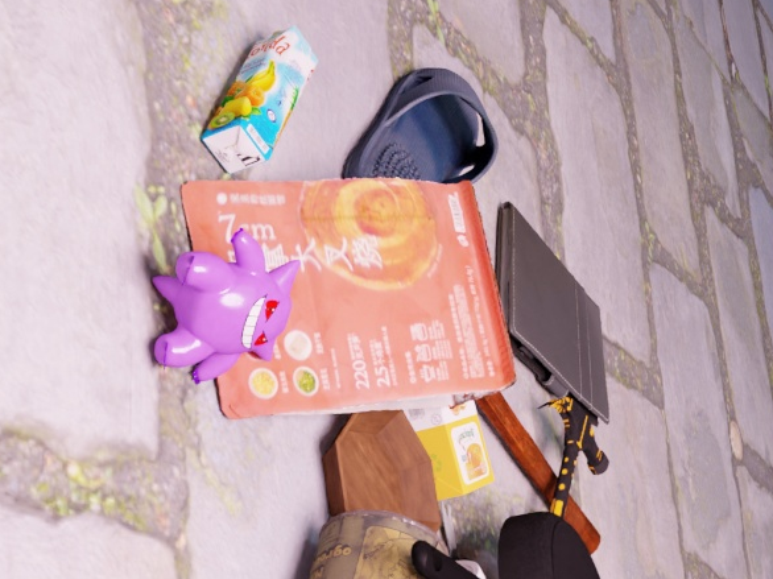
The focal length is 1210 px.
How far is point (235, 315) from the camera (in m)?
0.719
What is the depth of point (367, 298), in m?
0.806
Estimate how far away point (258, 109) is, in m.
0.833
